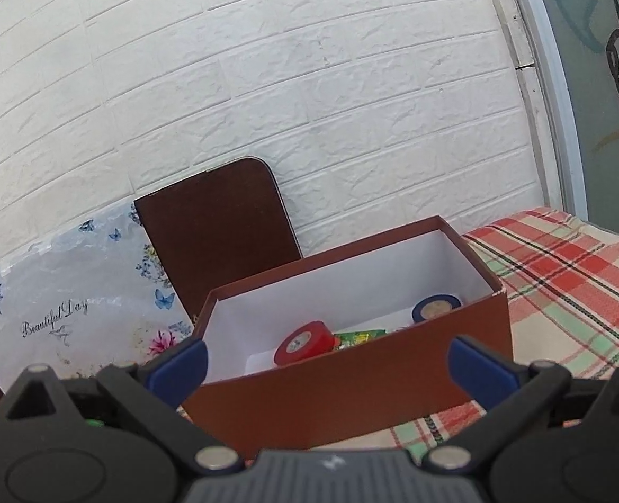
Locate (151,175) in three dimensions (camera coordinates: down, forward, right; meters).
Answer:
(-0.113, 0.550, -0.237)

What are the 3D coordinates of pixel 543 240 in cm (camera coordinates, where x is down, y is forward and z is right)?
(-1.5, 47.6, 32.1)

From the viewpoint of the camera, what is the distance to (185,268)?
1.870ft

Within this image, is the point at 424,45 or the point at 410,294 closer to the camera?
the point at 410,294

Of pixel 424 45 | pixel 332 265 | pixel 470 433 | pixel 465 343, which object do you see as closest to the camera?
pixel 470 433

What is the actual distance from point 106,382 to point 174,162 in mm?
521

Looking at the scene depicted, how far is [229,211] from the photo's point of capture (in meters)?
0.56

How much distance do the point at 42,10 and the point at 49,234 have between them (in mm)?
378

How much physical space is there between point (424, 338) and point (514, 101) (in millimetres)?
542

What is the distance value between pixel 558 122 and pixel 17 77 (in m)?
0.94

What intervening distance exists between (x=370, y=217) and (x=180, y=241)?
11.53 inches

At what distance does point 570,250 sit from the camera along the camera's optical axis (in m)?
0.42

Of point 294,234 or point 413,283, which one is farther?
point 294,234

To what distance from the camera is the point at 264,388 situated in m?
0.28

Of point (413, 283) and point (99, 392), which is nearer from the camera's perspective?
point (99, 392)

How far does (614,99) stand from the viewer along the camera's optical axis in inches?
23.41

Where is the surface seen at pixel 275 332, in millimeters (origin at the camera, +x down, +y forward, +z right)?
(98, 469, -41)

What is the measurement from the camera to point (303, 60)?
537 millimetres

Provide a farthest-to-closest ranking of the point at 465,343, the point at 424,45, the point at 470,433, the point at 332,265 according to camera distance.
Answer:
the point at 424,45 → the point at 332,265 → the point at 465,343 → the point at 470,433

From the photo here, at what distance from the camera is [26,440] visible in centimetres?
5.1

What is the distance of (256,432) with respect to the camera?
30.8 centimetres

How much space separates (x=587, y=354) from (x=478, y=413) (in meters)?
0.12

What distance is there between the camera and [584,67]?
0.57m
